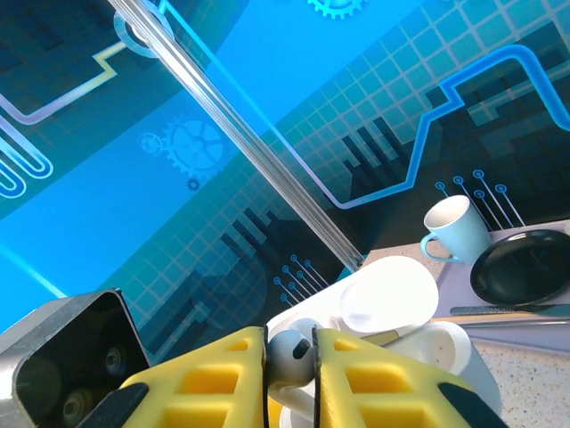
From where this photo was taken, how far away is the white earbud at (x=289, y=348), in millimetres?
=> Roughly 88 millimetres.
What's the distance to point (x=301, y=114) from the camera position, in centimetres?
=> Roughly 73.0 centimetres.
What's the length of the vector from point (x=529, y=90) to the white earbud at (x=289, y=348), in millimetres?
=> Roughly 539 millimetres.
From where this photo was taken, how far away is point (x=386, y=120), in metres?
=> Roughly 0.625 metres.
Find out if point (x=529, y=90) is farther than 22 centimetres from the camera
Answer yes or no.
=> Yes.
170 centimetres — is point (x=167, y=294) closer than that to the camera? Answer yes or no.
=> Yes.
